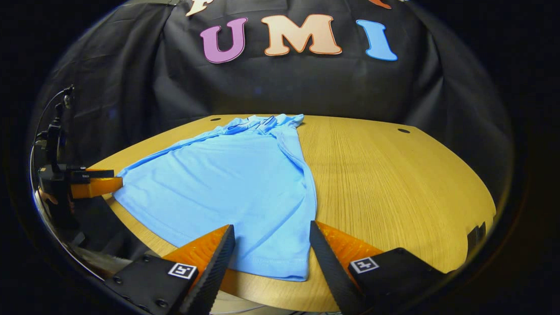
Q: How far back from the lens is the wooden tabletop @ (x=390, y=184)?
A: Depth: 0.210 metres.
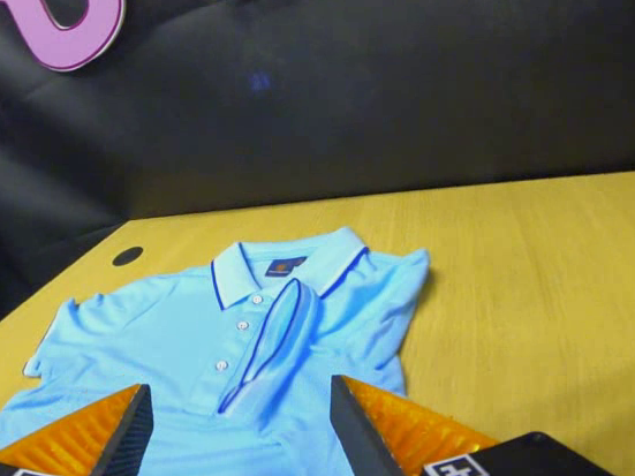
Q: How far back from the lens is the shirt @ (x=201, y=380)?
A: Depth: 0.255 metres.
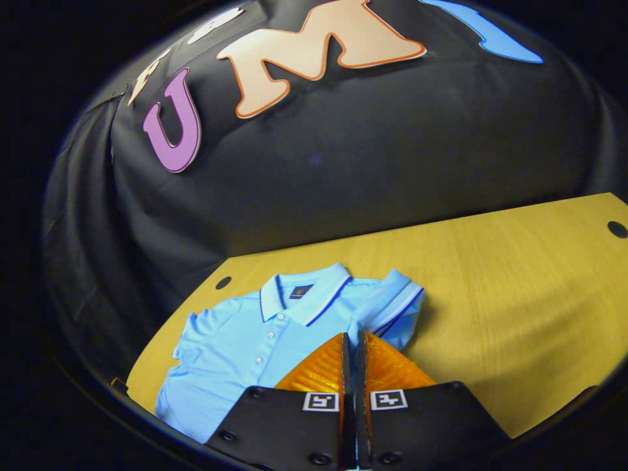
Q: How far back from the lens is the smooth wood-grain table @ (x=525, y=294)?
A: Depth: 0.125 metres.
